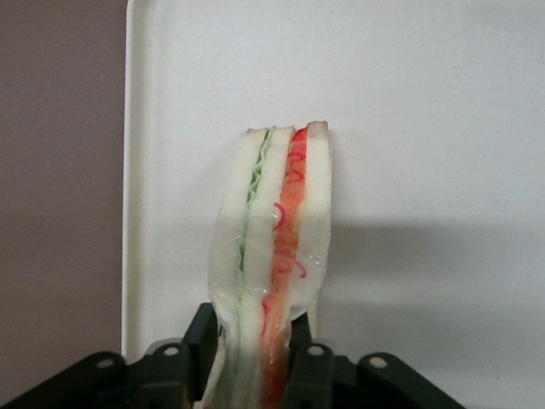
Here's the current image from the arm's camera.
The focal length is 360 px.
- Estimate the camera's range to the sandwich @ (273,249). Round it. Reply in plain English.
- That's 14 cm.
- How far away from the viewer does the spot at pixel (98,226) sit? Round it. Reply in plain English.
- 22 cm, roughly.
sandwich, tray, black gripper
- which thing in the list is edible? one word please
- sandwich
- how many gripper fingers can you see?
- there are two gripper fingers.
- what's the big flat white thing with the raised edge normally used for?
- holding or carrying things
